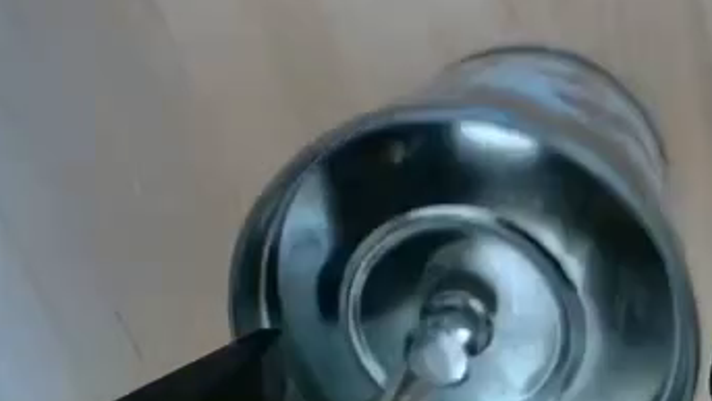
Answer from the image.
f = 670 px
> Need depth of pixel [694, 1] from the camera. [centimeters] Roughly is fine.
15 cm.
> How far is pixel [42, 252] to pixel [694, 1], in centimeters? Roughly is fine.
22 cm.
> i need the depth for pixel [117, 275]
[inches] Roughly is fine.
10 in.
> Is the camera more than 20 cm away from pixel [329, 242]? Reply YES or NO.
NO.
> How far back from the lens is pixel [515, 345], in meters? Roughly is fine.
0.11 m.
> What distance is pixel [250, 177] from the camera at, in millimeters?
211 mm.
